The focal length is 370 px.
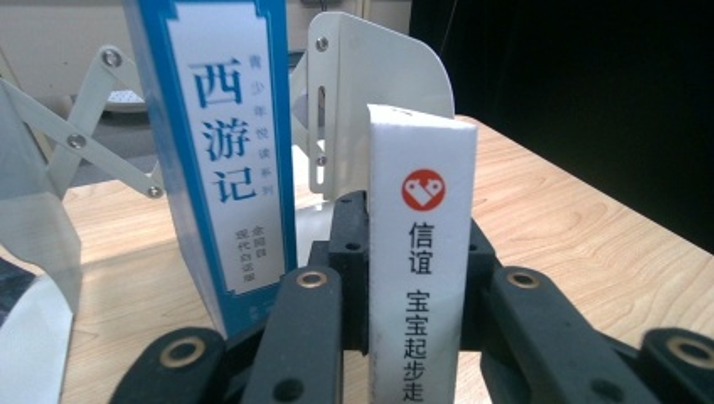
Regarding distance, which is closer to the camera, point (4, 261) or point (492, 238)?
point (4, 261)

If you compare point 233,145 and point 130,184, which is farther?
point 130,184

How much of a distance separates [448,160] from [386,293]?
29 mm

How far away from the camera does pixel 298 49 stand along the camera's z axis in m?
1.45

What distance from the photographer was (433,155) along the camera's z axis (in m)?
0.07

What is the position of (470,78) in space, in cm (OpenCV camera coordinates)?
(44.5, -48.9, 143.8)

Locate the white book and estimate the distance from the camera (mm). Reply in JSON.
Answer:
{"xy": [421, 253], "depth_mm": 70}

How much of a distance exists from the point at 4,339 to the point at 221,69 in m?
0.26

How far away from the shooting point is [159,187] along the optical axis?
0.28m

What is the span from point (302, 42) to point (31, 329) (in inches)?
55.14

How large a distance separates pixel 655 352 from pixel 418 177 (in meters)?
0.05

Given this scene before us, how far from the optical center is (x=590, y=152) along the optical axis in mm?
1145

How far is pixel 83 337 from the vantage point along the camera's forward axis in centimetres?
23.0

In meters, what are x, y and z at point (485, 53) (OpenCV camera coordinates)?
(0.488, -0.569, 1.388)

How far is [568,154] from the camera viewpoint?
1.22m

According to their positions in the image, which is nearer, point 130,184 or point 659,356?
point 659,356

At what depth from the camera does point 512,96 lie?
4.552ft

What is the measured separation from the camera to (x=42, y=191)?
0.713 ft

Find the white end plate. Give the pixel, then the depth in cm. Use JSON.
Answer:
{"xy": [371, 86], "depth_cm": 24.9}
